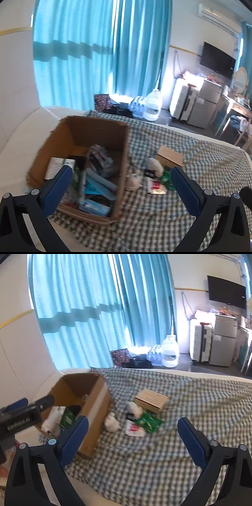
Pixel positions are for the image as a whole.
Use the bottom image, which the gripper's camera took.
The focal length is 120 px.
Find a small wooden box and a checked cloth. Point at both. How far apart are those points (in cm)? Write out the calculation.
Small wooden box: at (150, 400), depth ≈ 42.5 cm
Checked cloth: at (201, 409), depth ≈ 37.2 cm
Gap in the image plane ≈ 18.2 cm
Depth gap = 42.5 − 37.2 = 5.3 cm
Distance = √(gap in the image plane² + depth gap²) = √(18.2² + 5.3²) = 19.0 cm
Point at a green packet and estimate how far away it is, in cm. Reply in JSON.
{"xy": [149, 421], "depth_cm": 39.5}
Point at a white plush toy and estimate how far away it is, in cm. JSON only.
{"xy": [111, 422], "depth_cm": 38.5}
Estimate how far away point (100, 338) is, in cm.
140.2
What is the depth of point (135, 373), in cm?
59.6
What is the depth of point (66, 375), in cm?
47.4
